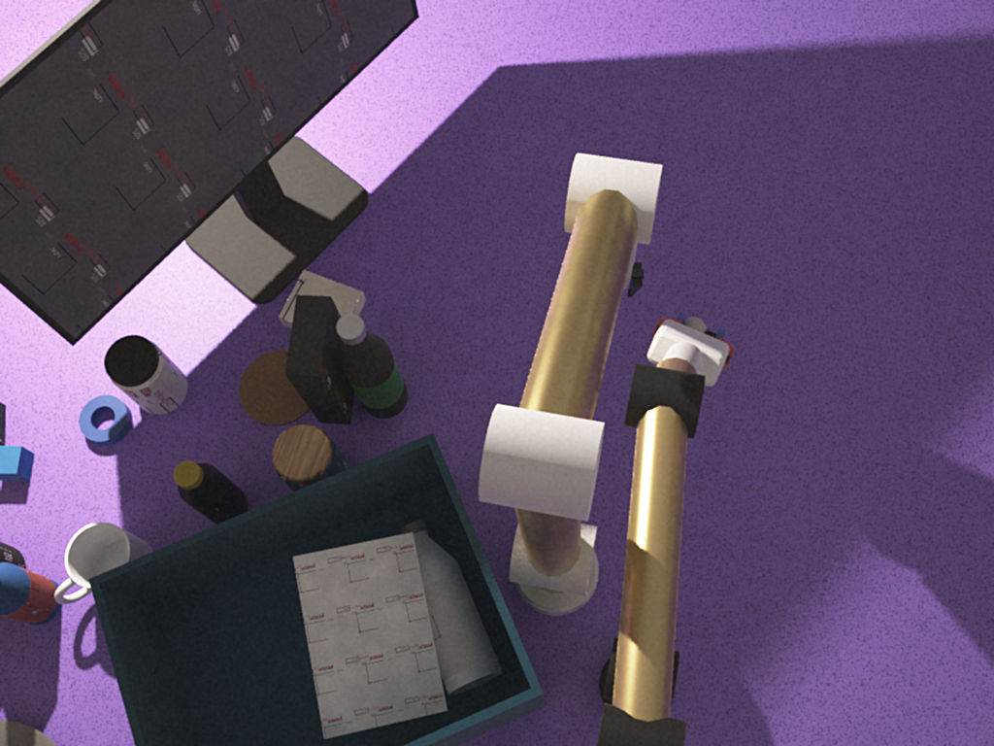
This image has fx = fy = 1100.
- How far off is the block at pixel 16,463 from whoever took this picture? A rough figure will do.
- 1.4 meters.
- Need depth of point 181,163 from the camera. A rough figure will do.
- 1.3 meters.
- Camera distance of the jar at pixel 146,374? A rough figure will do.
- 1.3 meters.
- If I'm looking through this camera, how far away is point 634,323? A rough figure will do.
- 1.4 meters.
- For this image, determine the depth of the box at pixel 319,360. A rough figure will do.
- 1.2 meters.
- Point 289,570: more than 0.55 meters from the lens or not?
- Yes.
